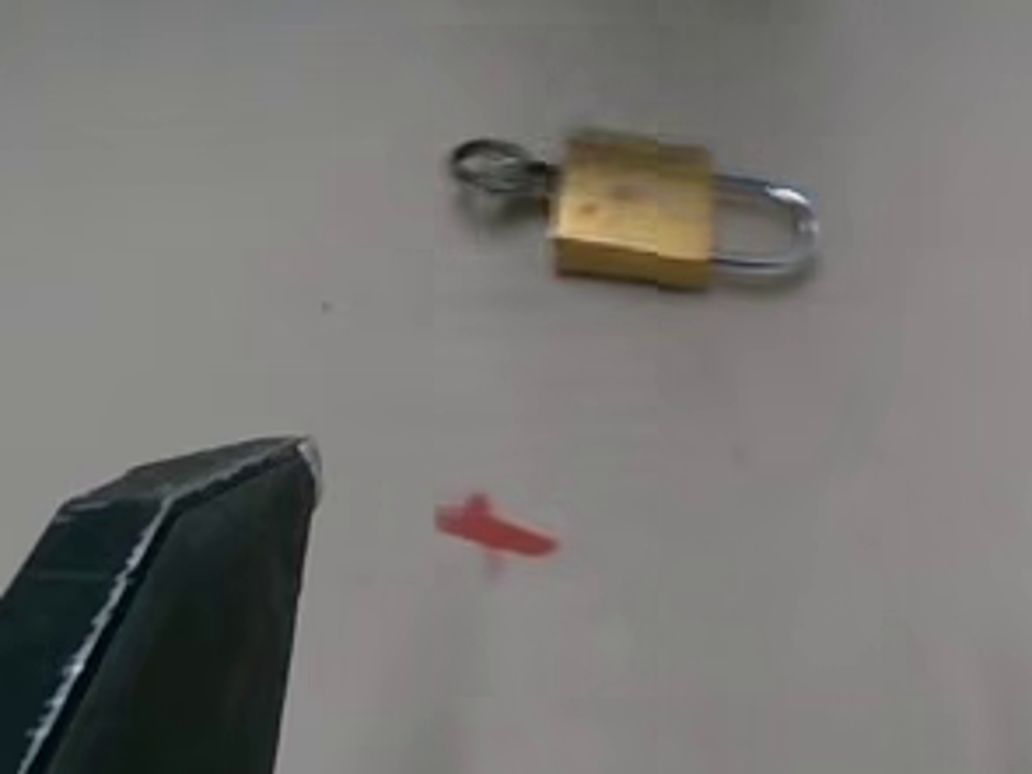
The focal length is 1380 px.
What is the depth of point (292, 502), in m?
0.099
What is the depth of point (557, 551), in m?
0.181
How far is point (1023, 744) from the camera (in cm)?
17.1
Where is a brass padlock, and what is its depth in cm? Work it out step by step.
Pixel: (631, 204)
Endpoints: (466, 187), (817, 232)
Span in pixels = sqrt((817 - 466)**2 + (232 - 187)**2) = 354 px
Real span ~ 5.4 cm
Depth = focal length * real span / span in pixels = 1380 * 5.4 / 354 = 21.1 cm
